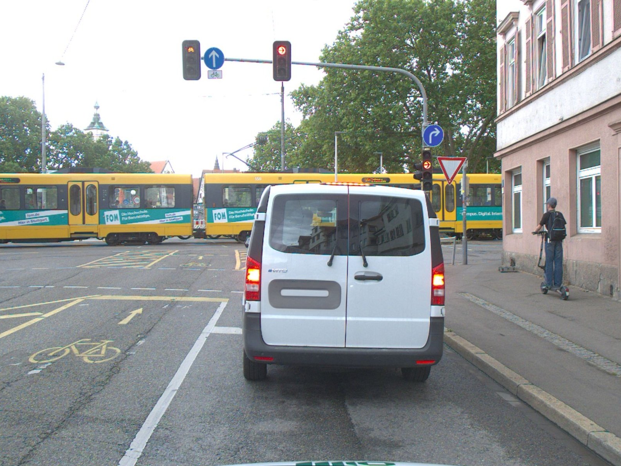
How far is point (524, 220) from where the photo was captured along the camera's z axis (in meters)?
17.3

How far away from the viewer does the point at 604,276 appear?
1233cm

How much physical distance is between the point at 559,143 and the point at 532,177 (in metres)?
2.04

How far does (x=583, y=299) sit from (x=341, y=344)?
7.95m

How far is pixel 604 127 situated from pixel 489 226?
70.8 feet

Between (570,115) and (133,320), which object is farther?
(570,115)

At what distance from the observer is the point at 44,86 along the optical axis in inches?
1795

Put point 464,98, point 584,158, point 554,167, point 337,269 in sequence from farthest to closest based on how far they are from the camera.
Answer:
point 464,98, point 554,167, point 584,158, point 337,269

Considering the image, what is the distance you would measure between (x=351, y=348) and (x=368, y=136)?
3742cm

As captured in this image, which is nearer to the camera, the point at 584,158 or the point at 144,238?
the point at 584,158

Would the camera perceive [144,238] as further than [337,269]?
Yes

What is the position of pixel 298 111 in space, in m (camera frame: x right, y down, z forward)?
(-0.88, -8.27, 44.83)

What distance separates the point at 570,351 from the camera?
7464 millimetres

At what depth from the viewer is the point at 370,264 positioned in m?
5.44

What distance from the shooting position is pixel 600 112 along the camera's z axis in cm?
1226

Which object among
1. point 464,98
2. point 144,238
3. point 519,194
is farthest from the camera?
point 464,98

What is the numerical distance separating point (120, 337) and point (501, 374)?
15.6ft

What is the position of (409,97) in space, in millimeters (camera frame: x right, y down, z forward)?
(8245, -10713, 52027)

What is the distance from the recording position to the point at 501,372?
6.47 m

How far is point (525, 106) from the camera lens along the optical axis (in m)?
17.0

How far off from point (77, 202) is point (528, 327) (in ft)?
90.1

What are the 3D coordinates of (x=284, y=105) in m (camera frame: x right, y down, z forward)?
(-1.93, -8.90, 45.80)

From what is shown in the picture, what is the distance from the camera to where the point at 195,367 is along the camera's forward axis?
22.1ft
